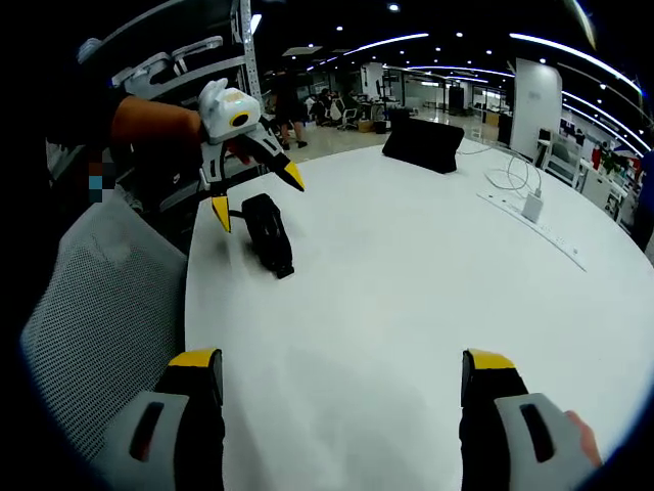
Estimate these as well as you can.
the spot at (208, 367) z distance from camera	0.073 metres
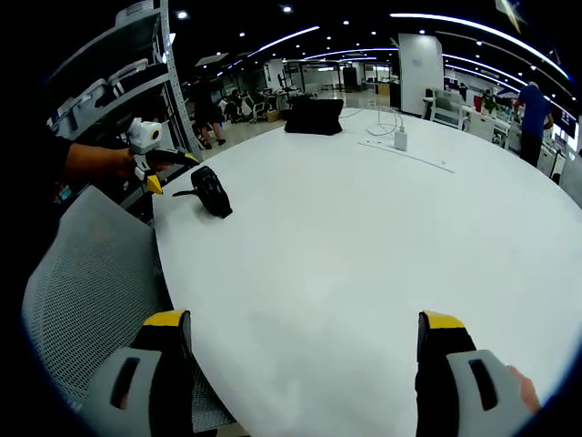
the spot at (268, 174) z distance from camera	0.452 metres
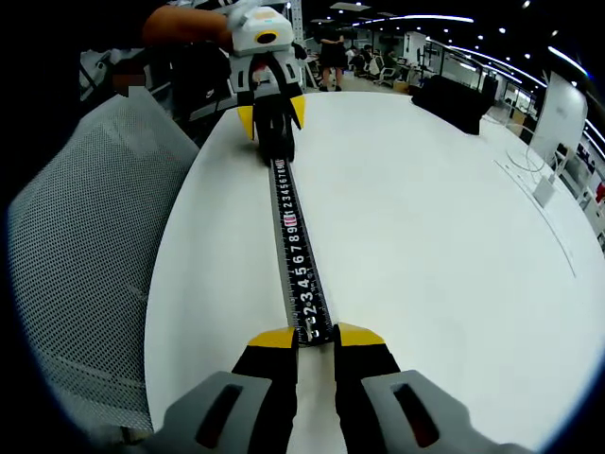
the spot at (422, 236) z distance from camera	0.169 metres
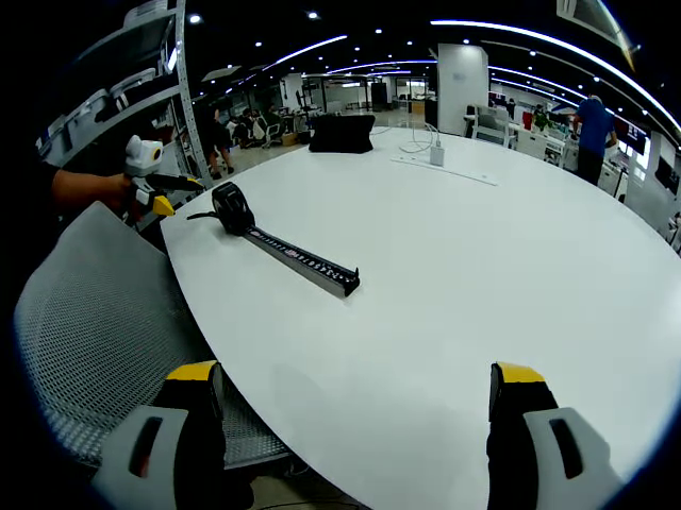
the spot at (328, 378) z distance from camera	0.171 metres
